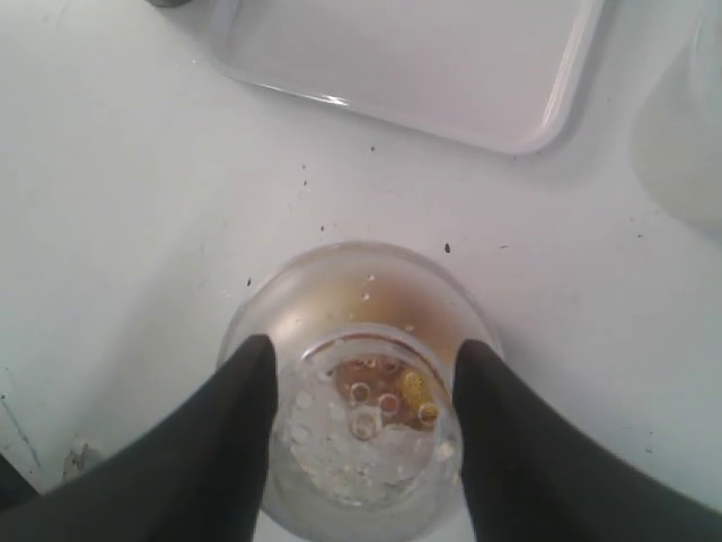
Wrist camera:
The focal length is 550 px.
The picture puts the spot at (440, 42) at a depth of 33.5 centimetres.
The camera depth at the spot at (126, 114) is 39.0 centimetres.
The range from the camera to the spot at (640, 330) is 29.7 centimetres.
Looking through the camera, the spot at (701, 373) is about 28.8 centimetres away.
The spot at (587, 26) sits 31.4 centimetres from the camera.
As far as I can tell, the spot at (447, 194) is 32.9 centimetres from the camera.
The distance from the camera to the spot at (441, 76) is 33.4 centimetres.
